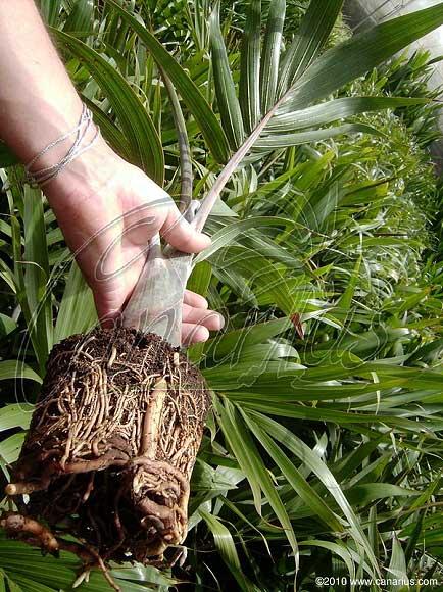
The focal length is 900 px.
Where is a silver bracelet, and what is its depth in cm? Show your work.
Pixel: (69, 154)
Edge pixels: (30, 184), (93, 121)
Size in the image = √((93 - 30)² + (184 - 121)²) = 89 px
Actual size ≈ 6.6 cm
Depth = focal length × actual size / size in the image = 900 × 6.6 / 89 = 66.7 cm
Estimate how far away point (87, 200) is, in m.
0.681
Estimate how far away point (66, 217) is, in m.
0.696
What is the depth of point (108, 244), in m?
0.701
